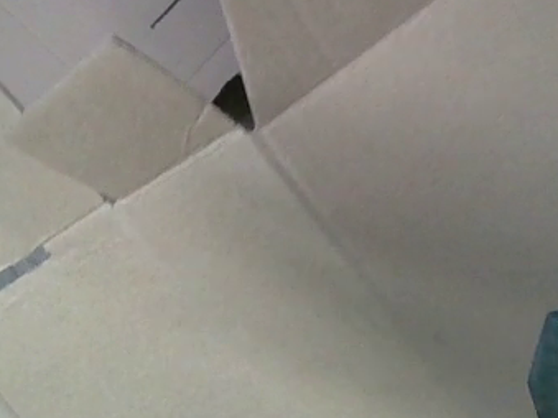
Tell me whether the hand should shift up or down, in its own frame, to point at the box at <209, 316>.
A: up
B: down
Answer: B: down
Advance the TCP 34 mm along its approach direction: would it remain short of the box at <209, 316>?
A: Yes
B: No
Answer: A: Yes
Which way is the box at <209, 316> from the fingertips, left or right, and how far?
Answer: left 8 mm
